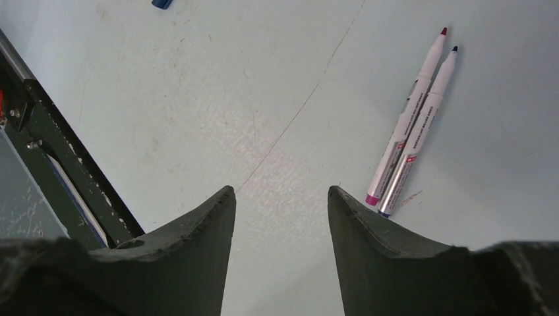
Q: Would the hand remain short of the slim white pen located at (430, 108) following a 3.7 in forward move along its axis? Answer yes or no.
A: No.
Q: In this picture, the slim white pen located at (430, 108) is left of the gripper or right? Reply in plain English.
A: With respect to the fingers, the slim white pen located at (430, 108) is located on the right.
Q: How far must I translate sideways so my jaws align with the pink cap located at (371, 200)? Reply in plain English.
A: The left-right offset of the pink cap located at (371, 200) with respect to the end effector is 6.9 cm right.
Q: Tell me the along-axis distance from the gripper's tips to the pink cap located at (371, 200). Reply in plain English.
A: The approach-axis offset between the TCP and the pink cap located at (371, 200) is 3.2 cm.
